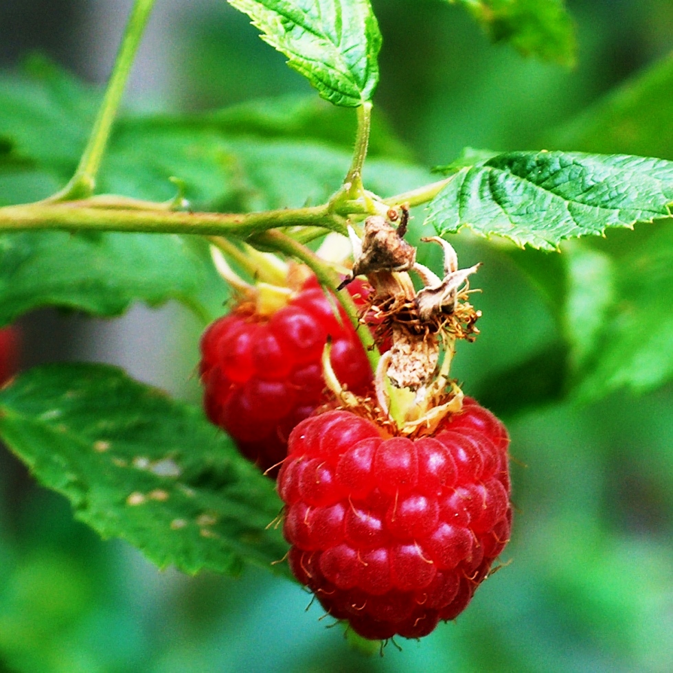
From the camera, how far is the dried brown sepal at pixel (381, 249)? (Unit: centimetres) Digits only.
10.1
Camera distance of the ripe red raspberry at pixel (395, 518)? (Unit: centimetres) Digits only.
10.8
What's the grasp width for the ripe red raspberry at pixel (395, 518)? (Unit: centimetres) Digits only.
1.8
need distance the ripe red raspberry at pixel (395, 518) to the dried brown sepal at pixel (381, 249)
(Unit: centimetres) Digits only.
2.2
